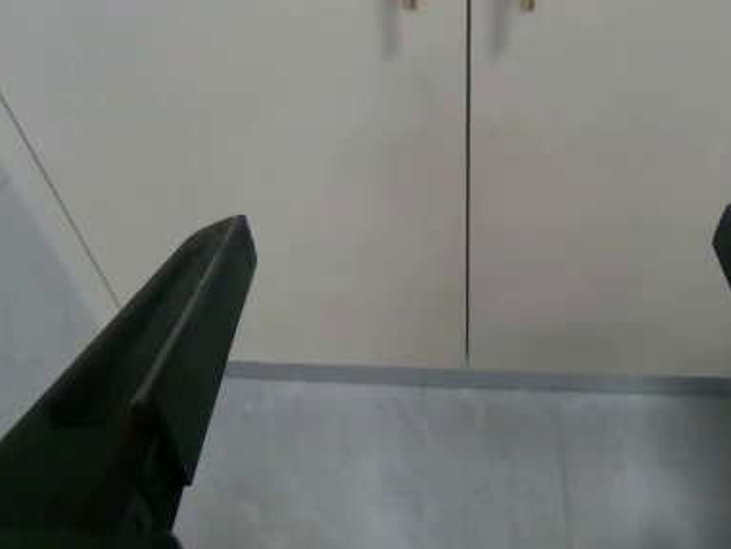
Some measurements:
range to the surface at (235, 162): 22.1in
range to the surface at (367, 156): 21.0in
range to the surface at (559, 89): 18.1in
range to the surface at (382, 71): 18.7in
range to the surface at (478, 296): 25.1in
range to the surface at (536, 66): 17.7in
